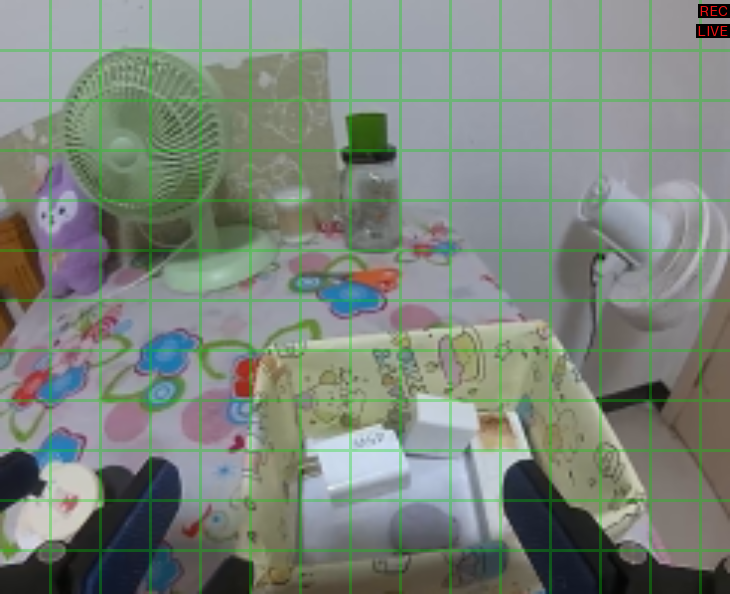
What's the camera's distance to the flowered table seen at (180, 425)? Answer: Relative to the camera, the flowered table seen at (180, 425) sits at a depth of 333 mm.
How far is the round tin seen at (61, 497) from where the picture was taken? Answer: The photo places the round tin seen at (61, 497) at a depth of 231 mm.
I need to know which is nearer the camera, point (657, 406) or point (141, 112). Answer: Between point (657, 406) and point (141, 112), the one that comes first in depth is point (141, 112).
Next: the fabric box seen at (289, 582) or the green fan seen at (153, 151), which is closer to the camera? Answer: Of the fabric box seen at (289, 582) and the green fan seen at (153, 151), the one in front from the camera's view is the fabric box.
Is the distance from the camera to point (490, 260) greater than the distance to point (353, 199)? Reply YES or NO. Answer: YES
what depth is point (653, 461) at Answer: Point (653, 461) lies at roughly 1018 mm from the camera.
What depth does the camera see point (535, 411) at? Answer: The range from the camera to point (535, 411) is 268 mm.
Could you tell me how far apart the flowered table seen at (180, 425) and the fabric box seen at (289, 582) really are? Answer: distance from the flowered table seen at (180, 425) to the fabric box seen at (289, 582) is roughly 238 mm
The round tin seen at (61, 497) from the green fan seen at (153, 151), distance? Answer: Between the round tin seen at (61, 497) and the green fan seen at (153, 151), the distance is 341 mm.
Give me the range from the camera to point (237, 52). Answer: The depth at point (237, 52) is 529 mm.
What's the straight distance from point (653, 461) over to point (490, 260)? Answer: The direct distance between point (653, 461) and point (490, 260) works out to 903 mm.
